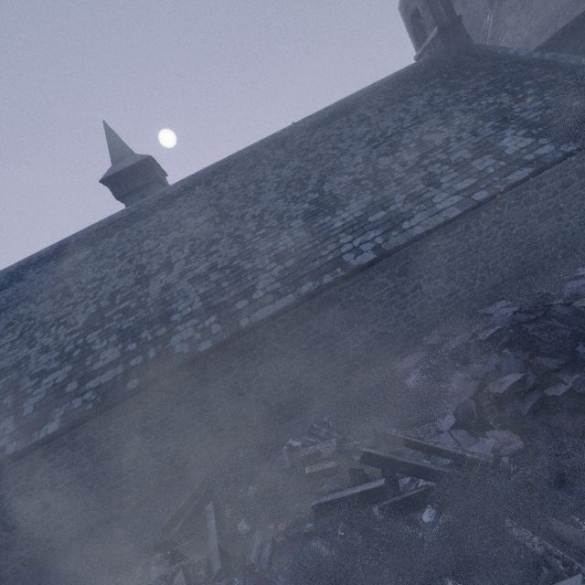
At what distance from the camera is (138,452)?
7613 millimetres

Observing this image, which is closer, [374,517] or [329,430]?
[374,517]

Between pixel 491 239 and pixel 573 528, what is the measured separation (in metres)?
7.23

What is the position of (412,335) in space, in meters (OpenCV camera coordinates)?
(3.41, 1.21, 8.30)

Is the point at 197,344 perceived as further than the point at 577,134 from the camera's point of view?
No

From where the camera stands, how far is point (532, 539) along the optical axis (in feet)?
9.91

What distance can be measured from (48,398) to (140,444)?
279 cm

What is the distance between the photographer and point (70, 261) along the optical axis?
39.5ft

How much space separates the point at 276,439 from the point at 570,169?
1126 centimetres

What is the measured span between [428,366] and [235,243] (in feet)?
21.8

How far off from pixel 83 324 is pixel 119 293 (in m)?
1.37

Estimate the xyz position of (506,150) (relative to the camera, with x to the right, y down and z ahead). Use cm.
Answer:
(653, -433, 891)

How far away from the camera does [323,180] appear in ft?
34.0

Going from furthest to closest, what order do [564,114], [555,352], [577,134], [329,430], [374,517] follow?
[564,114] → [577,134] → [329,430] → [555,352] → [374,517]

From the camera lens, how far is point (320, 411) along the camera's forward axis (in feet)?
23.5

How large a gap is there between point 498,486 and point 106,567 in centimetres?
713

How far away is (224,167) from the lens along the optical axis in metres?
13.1

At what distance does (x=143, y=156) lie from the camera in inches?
902

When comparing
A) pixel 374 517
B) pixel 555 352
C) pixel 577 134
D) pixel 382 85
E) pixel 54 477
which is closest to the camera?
pixel 374 517

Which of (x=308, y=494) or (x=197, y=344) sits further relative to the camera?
(x=197, y=344)

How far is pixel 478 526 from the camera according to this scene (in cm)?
330

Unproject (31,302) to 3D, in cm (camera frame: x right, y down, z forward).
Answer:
(-983, 36, 1102)

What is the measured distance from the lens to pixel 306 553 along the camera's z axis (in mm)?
4336
